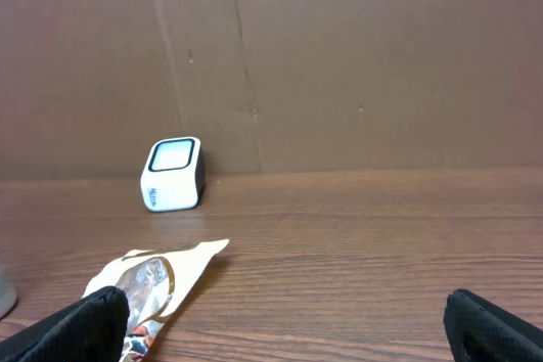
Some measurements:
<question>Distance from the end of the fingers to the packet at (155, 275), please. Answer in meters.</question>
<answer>0.287 meters</answer>
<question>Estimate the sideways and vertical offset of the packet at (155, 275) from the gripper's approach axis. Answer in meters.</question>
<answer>0.138 meters to the left, then 0.157 meters down</answer>
